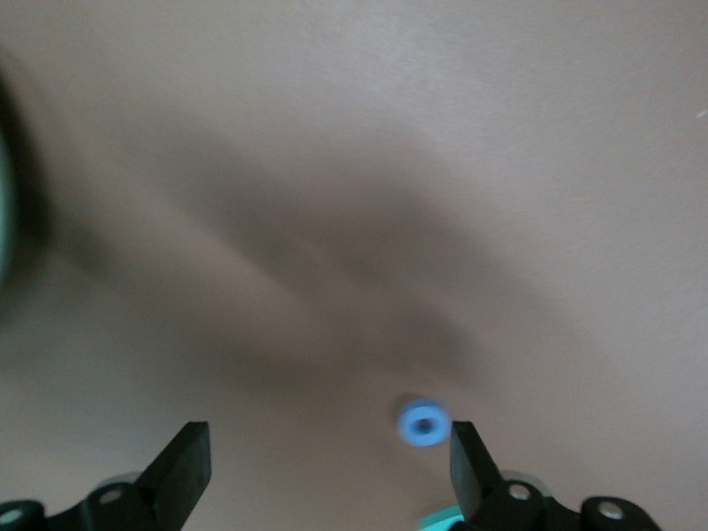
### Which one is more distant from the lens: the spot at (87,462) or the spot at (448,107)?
spot at (87,462)

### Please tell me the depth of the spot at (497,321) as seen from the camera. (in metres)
0.213

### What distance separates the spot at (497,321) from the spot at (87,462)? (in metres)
0.254

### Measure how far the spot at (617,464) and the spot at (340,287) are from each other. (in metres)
0.183

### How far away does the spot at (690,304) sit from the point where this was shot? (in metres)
0.204

